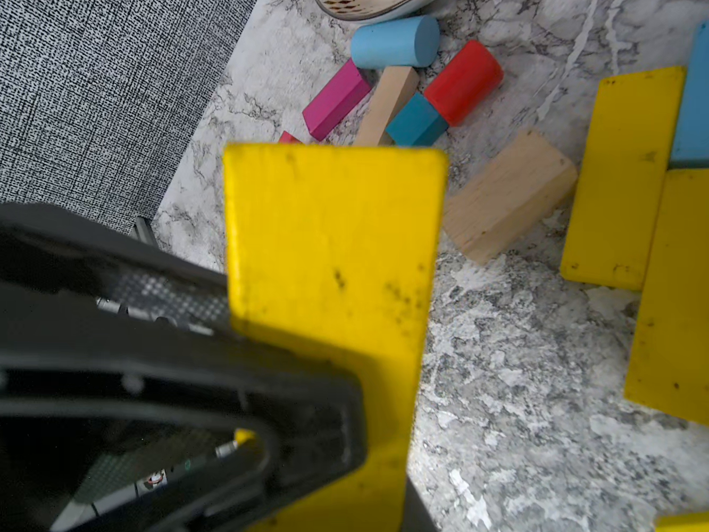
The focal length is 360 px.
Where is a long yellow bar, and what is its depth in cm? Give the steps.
Pixel: (634, 121)
Edges: (599, 284), (643, 72)
Span in pixels = √((643 - 599)² + (284 - 72)²) = 217 px
Physical span ≈ 9.3 cm
Depth = focal length · physical span / span in pixels = 360 · 9.3 / 217 = 15.4 cm
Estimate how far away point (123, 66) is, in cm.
47.0
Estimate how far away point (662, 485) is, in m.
0.143
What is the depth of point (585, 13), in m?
0.197
